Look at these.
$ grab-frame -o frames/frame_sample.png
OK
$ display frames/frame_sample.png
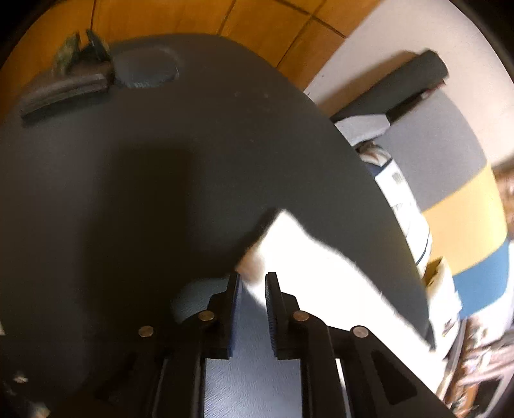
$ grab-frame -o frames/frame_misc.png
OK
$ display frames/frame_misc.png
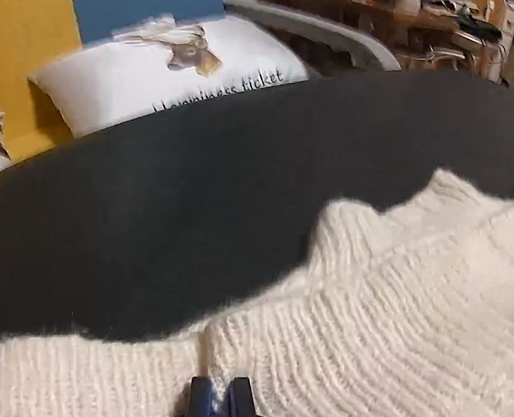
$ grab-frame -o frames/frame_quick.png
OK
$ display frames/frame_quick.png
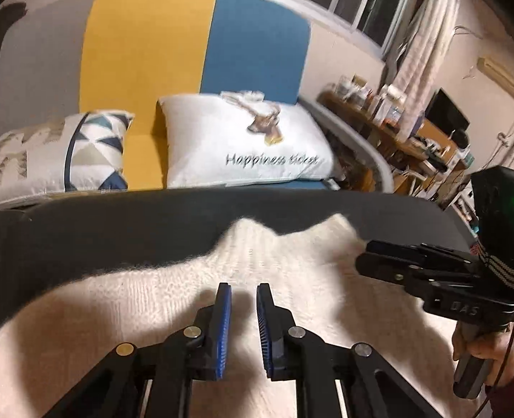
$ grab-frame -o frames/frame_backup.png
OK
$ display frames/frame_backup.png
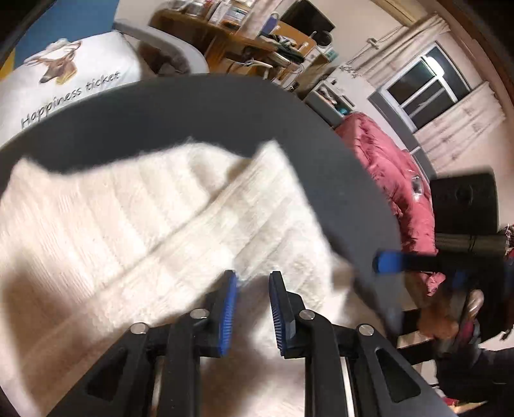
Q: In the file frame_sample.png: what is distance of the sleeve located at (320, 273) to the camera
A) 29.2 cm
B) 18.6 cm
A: B
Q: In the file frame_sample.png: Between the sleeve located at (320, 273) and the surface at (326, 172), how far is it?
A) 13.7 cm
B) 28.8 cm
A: A
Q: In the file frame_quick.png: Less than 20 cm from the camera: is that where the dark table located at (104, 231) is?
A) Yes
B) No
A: A
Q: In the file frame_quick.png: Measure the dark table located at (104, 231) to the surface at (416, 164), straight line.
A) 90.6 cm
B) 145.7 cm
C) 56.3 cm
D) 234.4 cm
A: B
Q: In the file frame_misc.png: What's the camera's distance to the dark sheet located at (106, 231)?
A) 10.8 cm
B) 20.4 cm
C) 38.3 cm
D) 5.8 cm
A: B
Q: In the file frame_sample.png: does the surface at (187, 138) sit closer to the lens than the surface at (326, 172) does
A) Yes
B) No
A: A
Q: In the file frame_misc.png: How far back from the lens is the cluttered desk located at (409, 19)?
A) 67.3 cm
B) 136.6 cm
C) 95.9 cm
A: C
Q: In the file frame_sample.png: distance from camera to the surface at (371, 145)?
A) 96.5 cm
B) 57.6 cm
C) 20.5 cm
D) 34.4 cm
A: B
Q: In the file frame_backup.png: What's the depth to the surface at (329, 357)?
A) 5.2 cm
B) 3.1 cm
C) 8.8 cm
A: A
